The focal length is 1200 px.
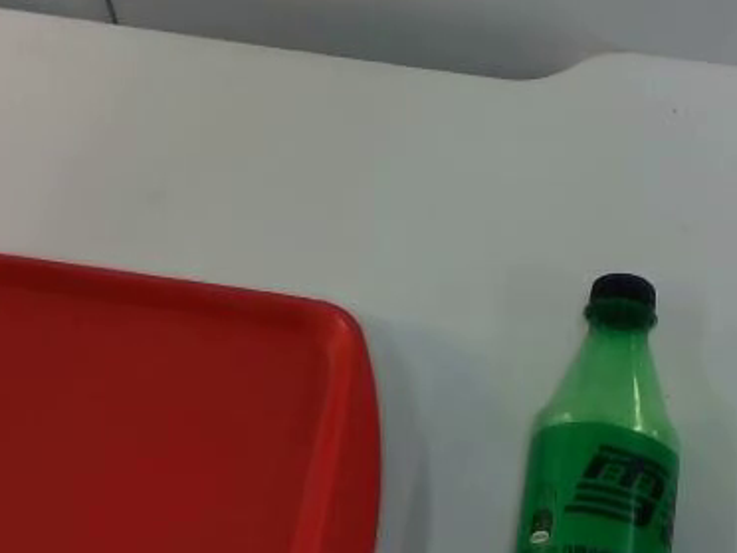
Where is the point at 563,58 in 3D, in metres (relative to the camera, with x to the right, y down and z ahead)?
(0.107, -0.119, 0.669)

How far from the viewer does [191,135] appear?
636 mm

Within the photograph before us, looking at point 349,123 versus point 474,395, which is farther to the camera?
point 349,123

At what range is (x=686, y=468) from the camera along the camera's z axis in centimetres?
52.4

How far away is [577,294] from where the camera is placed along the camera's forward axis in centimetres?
57.4

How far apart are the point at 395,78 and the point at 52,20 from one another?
19.4 cm

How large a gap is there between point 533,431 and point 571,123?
0.198m

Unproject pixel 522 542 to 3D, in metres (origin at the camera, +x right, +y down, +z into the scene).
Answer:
(0.061, 0.105, 0.470)

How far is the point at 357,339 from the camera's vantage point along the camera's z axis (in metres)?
0.546

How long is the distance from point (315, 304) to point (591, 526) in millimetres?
174

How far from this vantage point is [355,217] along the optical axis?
1.982ft

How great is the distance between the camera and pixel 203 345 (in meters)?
0.564

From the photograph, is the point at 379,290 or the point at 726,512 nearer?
the point at 726,512

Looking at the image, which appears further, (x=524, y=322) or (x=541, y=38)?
(x=541, y=38)

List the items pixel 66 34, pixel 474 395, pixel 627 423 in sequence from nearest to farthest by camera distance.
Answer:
pixel 627 423 < pixel 474 395 < pixel 66 34

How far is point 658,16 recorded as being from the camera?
630 mm

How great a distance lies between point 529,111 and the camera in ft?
2.087

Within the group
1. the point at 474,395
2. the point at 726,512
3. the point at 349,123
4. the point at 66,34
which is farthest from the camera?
the point at 66,34

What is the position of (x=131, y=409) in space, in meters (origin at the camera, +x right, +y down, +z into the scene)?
(-0.107, 0.060, 0.548)

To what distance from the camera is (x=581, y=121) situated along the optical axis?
0.631 m

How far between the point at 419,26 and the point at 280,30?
81 mm

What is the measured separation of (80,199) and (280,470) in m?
0.186

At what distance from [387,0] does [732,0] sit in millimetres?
178
